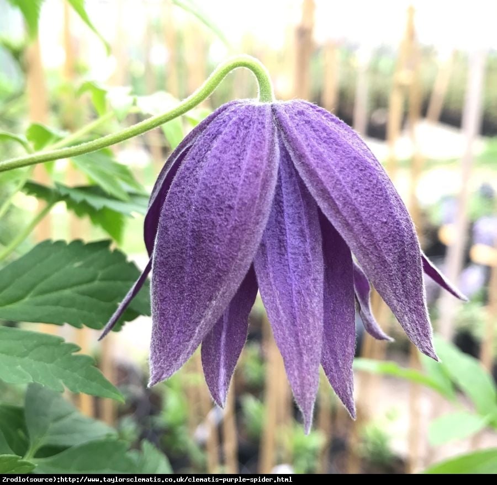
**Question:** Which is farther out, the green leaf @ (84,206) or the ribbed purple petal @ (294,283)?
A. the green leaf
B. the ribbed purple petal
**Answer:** A

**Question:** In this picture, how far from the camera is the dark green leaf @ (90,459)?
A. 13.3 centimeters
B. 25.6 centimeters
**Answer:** A

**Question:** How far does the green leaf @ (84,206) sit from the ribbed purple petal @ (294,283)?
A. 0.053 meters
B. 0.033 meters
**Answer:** A

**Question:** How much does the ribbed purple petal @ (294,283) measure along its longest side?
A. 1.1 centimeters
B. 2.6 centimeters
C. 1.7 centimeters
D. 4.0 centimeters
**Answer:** D

